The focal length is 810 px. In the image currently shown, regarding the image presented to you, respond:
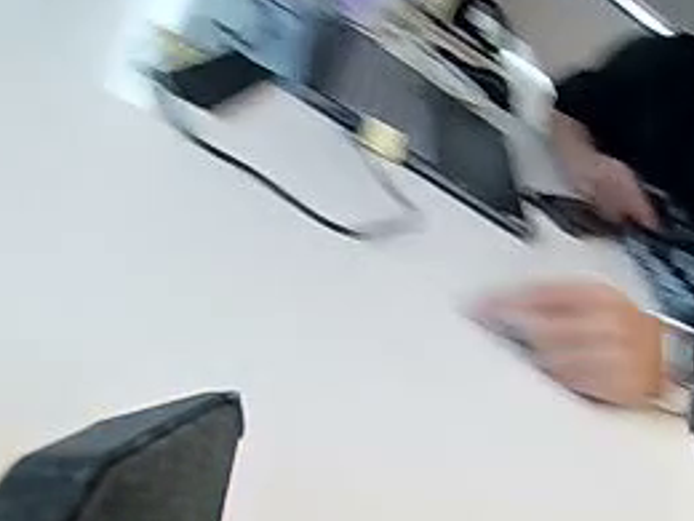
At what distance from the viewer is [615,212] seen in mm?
835

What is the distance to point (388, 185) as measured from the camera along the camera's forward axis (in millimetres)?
547

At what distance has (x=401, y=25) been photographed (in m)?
0.956

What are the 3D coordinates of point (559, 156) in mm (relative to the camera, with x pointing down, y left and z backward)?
(-117, -235, -896)

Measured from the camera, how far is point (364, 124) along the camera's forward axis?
1.988 ft

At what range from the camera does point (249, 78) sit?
570mm

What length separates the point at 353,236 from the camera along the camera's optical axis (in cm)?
45.6

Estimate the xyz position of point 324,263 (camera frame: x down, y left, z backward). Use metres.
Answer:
(0.002, 0.010, -0.412)

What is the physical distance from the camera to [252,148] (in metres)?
0.478

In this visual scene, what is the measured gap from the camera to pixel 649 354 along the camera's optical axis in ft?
1.491

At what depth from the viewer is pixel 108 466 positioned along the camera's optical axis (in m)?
0.074
